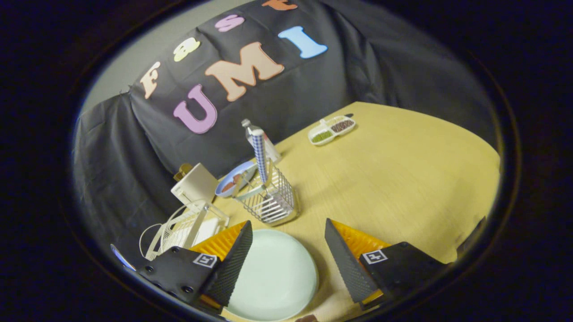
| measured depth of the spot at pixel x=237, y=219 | 33.5 centimetres. |
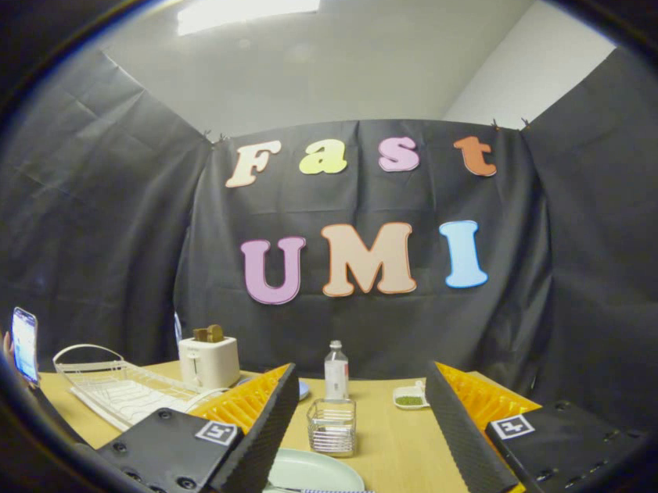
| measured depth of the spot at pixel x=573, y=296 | 59.7 centimetres. |
